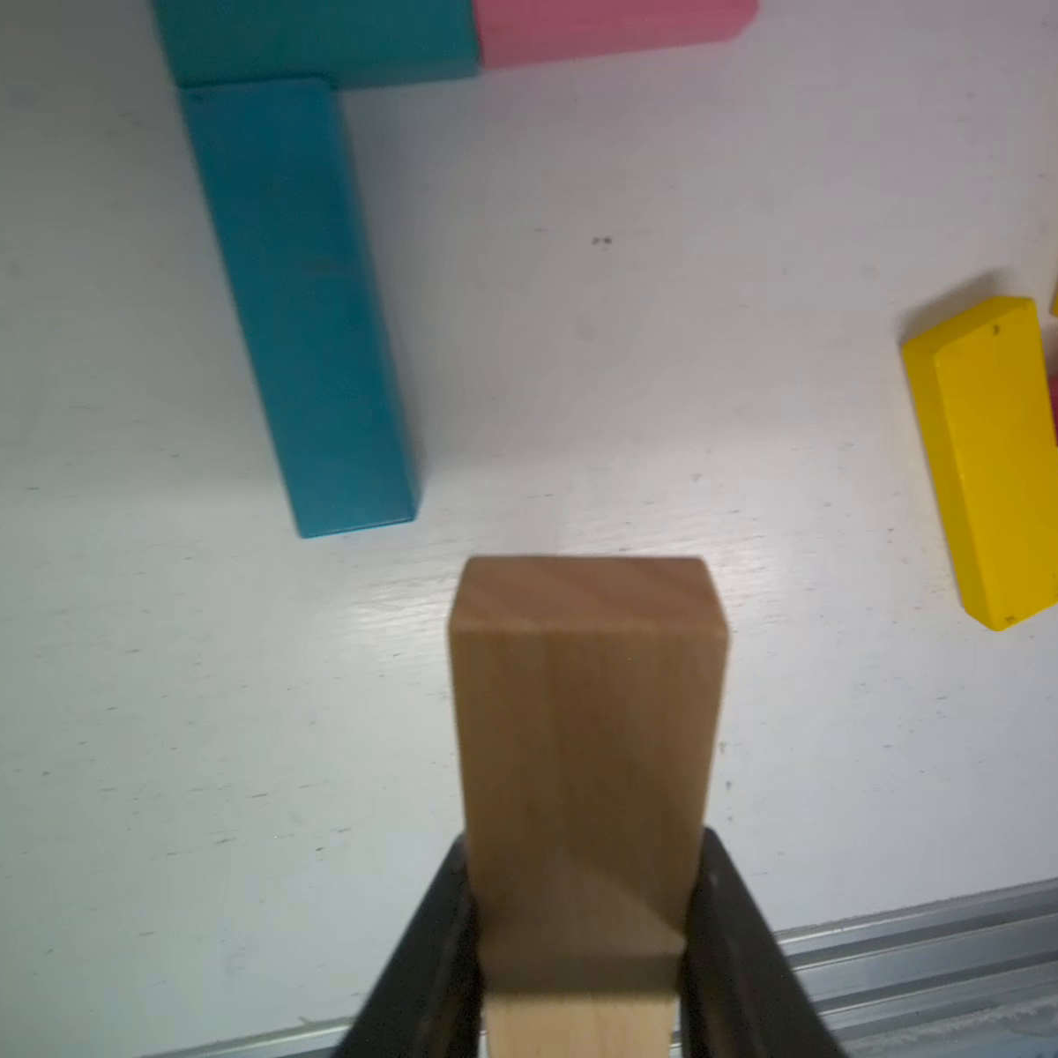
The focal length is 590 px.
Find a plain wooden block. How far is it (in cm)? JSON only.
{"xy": [589, 644], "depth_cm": 6.1}
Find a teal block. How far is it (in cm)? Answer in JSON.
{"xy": [353, 41], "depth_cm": 11.7}
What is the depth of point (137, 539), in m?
0.155
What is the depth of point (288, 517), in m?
0.158
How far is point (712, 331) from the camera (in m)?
0.156
